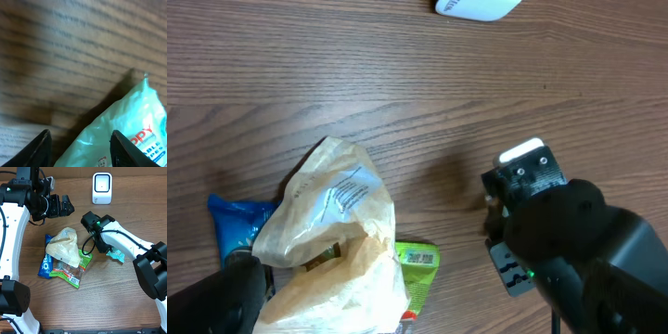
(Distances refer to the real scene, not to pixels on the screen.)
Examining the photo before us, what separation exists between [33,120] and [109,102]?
58 millimetres

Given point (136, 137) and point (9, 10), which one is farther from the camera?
point (136, 137)

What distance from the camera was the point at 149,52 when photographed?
11.8 centimetres

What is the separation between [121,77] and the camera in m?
0.116

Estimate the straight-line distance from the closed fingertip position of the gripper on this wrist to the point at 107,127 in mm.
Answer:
22

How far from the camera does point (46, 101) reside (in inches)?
3.94

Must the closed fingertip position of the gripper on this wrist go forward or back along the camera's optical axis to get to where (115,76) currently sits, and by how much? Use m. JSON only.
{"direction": "forward", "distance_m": 0.019}

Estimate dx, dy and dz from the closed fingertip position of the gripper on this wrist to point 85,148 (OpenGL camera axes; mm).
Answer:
(4, -11, -10)

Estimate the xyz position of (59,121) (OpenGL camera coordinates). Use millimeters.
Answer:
(-17, -27, -108)

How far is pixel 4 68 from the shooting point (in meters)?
0.085

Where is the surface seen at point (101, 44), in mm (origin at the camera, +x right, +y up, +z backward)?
(12, 26, -102)

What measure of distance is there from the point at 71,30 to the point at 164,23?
0.075m

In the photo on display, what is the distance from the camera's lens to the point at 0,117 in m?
0.092

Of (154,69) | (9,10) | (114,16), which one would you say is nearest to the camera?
(9,10)

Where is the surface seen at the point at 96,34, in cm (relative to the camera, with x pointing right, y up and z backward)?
(0.8, 3.2, -9.8)

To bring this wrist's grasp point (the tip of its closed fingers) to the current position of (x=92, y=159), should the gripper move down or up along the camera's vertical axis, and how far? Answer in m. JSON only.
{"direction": "down", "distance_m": 0.018}

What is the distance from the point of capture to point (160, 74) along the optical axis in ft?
0.426

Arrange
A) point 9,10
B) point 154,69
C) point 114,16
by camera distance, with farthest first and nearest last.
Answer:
point 154,69 → point 114,16 → point 9,10

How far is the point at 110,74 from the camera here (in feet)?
0.365

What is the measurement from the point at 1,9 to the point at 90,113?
3.45 inches

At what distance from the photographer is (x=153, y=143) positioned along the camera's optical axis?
0.371 feet

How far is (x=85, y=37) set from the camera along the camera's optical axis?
96 millimetres

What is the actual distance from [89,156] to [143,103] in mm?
53

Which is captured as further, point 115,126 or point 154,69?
point 154,69

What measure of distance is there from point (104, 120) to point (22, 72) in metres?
0.064

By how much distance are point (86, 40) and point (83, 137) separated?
67 mm
